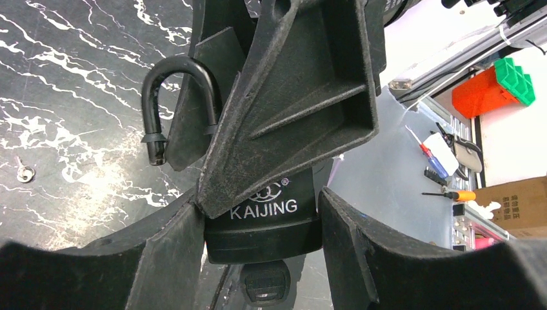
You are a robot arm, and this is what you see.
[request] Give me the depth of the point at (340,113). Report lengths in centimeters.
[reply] 12.5
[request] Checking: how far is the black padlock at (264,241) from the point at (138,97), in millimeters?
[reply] 378
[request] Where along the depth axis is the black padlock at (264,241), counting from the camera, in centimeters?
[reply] 12.4
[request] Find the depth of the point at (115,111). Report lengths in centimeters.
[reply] 39.9
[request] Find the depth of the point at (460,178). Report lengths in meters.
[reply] 0.768
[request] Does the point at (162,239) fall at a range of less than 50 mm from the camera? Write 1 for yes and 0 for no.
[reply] 0
